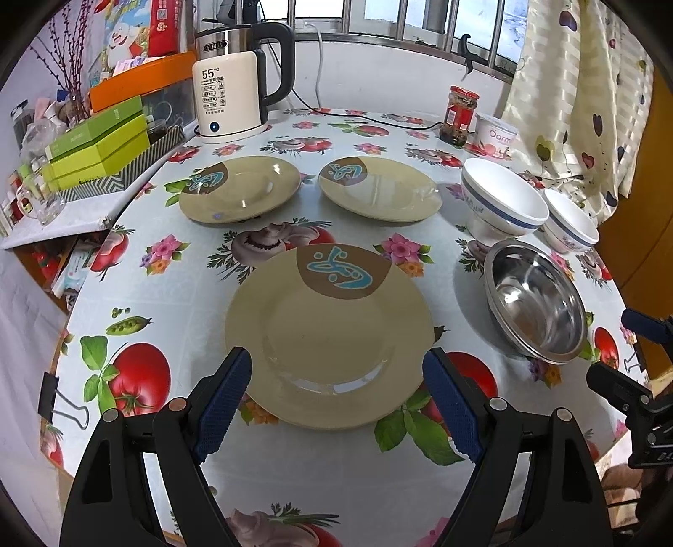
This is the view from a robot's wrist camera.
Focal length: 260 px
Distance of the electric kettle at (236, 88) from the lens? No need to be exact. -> around 34cm
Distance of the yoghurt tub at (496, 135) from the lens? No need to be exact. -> around 43cm
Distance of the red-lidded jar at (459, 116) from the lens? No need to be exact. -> around 42cm
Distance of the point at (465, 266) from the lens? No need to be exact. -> around 24cm
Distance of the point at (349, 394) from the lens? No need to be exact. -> around 15cm
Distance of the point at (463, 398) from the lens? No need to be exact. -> around 7cm
